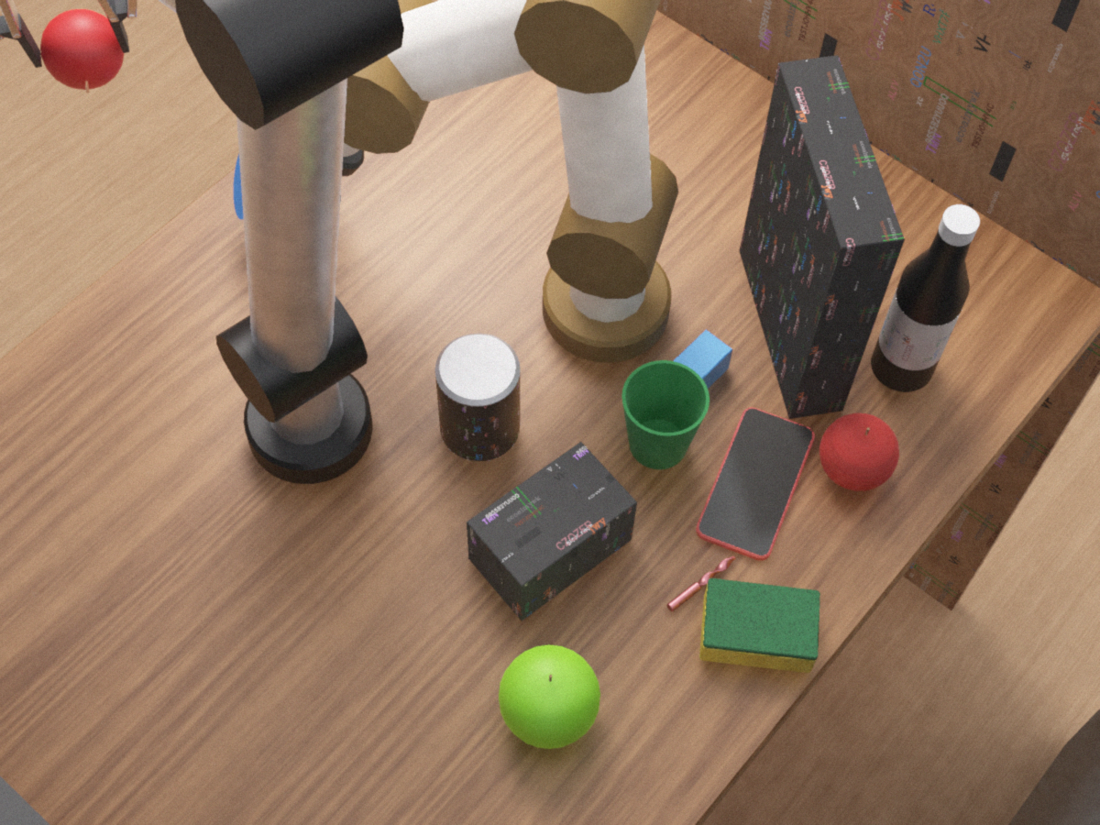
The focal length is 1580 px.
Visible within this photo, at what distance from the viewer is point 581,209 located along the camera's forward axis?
1354 millimetres

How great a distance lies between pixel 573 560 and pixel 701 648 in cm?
13.2

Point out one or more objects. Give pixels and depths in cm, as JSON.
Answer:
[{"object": "box", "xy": [551, 530], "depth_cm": 133.0}, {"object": "cup", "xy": [663, 410], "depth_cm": 145.8}]

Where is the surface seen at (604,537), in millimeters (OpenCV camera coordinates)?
(47, 107, 1356)

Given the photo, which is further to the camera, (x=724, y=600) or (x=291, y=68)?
(x=724, y=600)

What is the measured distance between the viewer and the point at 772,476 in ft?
4.715

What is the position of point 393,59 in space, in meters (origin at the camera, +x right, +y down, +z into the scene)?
(-0.123, -0.279, 1.247)

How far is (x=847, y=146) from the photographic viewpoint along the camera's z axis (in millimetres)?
1291

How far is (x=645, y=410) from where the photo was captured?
4.768 feet

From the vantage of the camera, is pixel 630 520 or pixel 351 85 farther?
pixel 630 520

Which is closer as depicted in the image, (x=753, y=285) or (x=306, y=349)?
(x=306, y=349)

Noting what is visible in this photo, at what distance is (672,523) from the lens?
142.0 cm

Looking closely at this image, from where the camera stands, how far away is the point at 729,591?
1349mm

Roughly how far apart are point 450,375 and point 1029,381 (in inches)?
22.01

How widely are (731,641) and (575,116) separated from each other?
0.453 meters

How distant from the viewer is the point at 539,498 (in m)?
1.345

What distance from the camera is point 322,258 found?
3.669 feet

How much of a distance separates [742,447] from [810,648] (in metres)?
0.212
